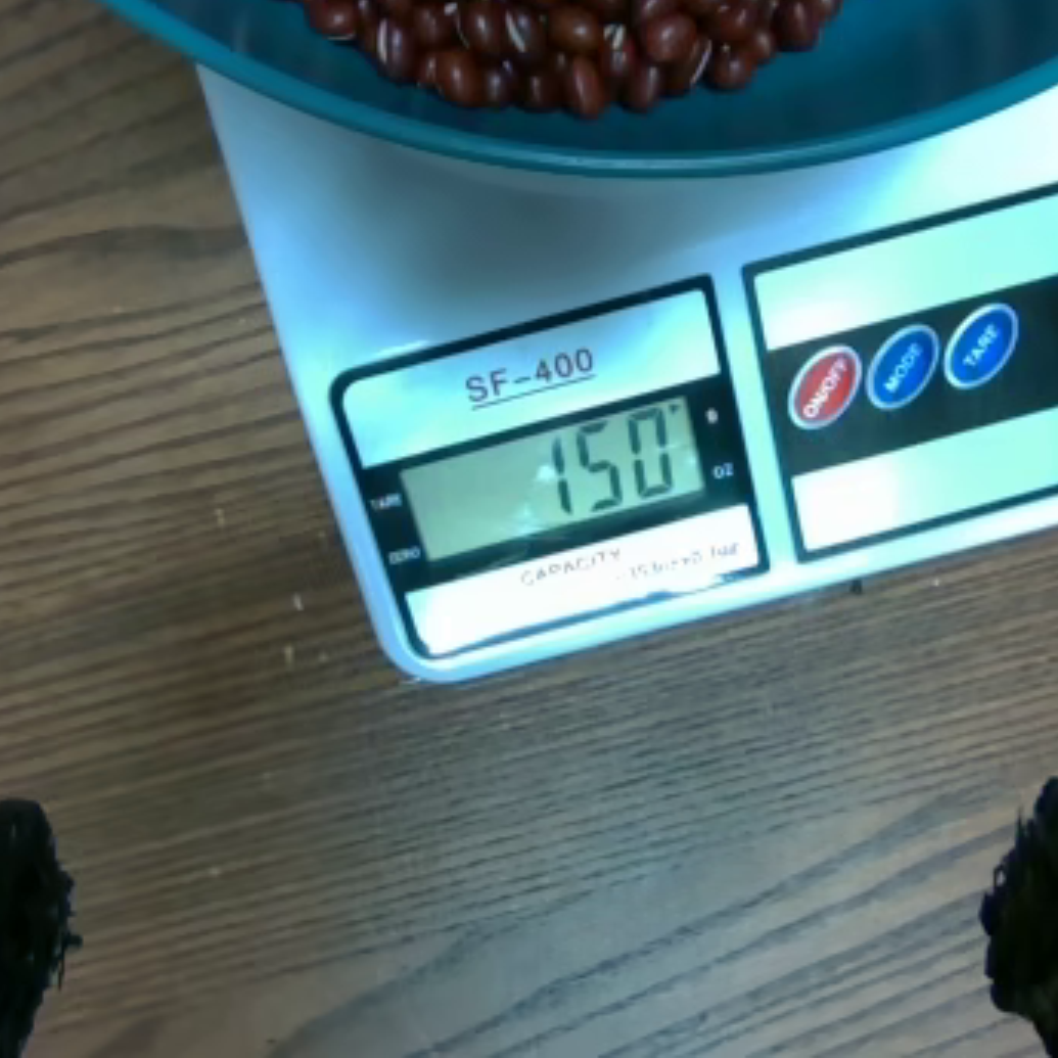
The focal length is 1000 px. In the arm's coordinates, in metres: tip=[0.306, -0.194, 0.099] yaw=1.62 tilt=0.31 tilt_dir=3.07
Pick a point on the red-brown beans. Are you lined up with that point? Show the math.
Red-brown beans: at (550, 1)
Spot straight below the gripper: (529, 614)
Gap right in the picture ≈ 0.002 m
Gap up in the picture ≈ 0.093 m
Picture right, in the arm's axes = (cos(yaw), sin(yaw)) = (cos(1.62), sin(1.62)) = (-0.049, 0.999)
Picture up, in the arm's axes = (-sin(yaw), cos(yaw)) = (-0.999, -0.049)
Move = gap right * picture right + gap up * picture up = 0.002 * (-0.049, 0.999) + 0.093 * (-0.999, -0.049) = (-0.093, -0.003) m
Goal = tip + move = (0.306, -0.194) + (-0.093, -0.003) = (0.213, -0.197) m
Length of the move = sqrt((-0.093)^2 + (-0.003)^2) = 0.093 m
Lined up (within 0.02 m)? 0.093 >= 0.02, so no
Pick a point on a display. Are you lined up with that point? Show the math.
Display: at (550, 486)
Spot straight below the gripper: (529, 614)
Gap right in the picture ≈ 0.004 m
Gap up in the picture ≈ 0.025 m
Picture right, in the arm's axes = (cos(yaw), sin(yaw)) = (cos(1.62), sin(1.62)) = (-0.049, 0.999)
Picture up, in the arm's axes = (-sin(yaw), cos(yaw)) = (-0.999, -0.049)
Move = gap right * picture right + gap up * picture up = 0.004 * (-0.049, 0.999) + 0.025 * (-0.999, -0.049) = (-0.025, 0.003) m
Goal = tip + move = (0.306, -0.194) + (-0.025, 0.003) = (0.281, -0.191) m
Length of the move = sqrt((-0.025)^2 + 0.003^2) = 0.025 m
Lined up (within 0.02 m)? 0.025 >= 0.02, so no
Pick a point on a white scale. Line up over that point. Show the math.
White scale: at (949, 489)
Spot straight below the gripper: (529, 614)
Gap right in the picture ≈ 0.078 m
Gap up in the picture ≈ 0.024 m
Picture right, in the arm's axes = (cos(yaw), sin(yaw)) = (cos(1.62), sin(1.62)) = (-0.049, 0.999)
Picture up, in the arm's axes = (-sin(yaw), cos(yaw)) = (-0.999, -0.049)
Move = gap right * picture right + gap up * picture up = 0.078 * (-0.049, 0.999) + 0.024 * (-0.999, -0.049) = (-0.028, 0.077) m
Goal = tip + move = (0.306, -0.194) + (-0.028, 0.077) = (0.278, -0.117) m
Length of the move = sqrt((-0.028)^2 + 0.077^2) = 0.082 m
Lined up before the move (within 0.02 m)? 0.082 >= 0.02, so no
